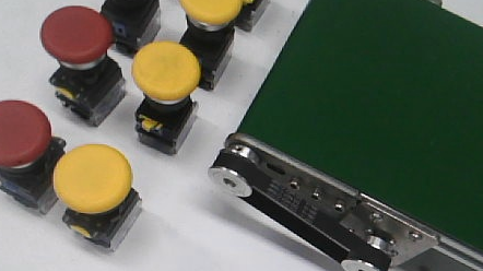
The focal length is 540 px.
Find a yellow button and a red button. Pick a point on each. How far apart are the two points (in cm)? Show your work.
Yellow button: pixel (93, 177), depth ≈ 27.6 cm
Red button: pixel (10, 132), depth ≈ 27.9 cm
Offset across the image ≈ 4.9 cm
Depth offset = 27.9 - 27.6 = 0.3 cm
Distance = sqrt(offset across the image^2 + depth offset^2) = sqrt(4.9^2 + 0.3^2) = 4.9 cm
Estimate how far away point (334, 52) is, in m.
0.33
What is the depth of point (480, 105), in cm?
33.7
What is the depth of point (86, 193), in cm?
27.2
